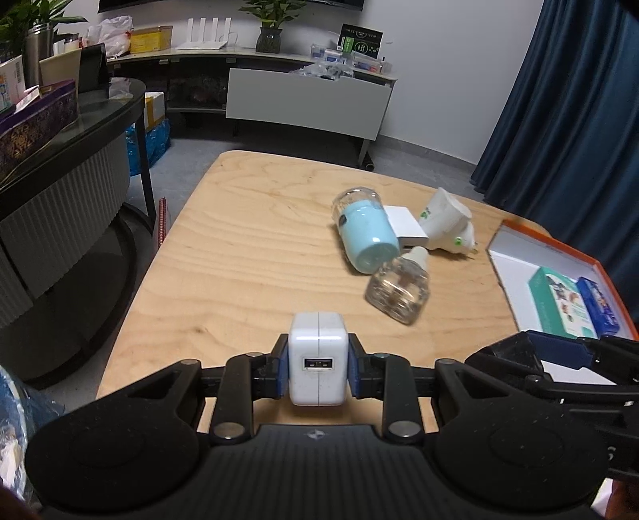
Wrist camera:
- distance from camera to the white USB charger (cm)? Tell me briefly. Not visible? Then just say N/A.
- From where the picture was taken, the white USB charger is about 12.8 centimeters away.
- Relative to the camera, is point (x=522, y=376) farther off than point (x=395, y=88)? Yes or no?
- No.
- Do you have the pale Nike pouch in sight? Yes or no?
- No.
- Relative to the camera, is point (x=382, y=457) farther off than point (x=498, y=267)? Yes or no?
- No.
